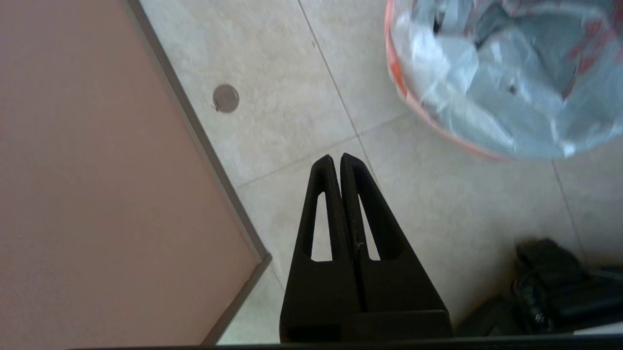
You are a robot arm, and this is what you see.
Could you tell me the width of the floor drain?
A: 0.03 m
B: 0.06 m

B

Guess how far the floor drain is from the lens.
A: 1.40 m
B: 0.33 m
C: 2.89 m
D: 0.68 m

D

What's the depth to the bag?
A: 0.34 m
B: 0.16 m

A

